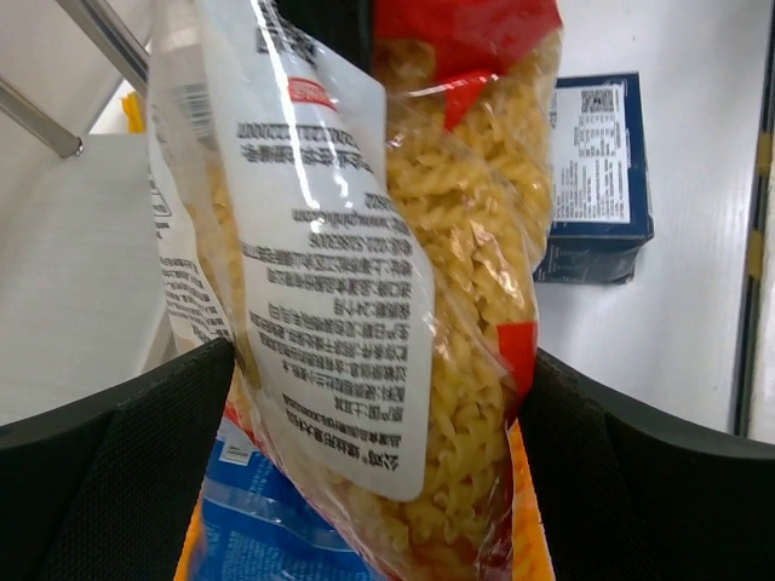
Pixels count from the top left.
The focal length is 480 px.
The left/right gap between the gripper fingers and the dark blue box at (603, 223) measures 14.6 centimetres to the right.
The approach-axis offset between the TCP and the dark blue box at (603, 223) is 15.1 centimetres.
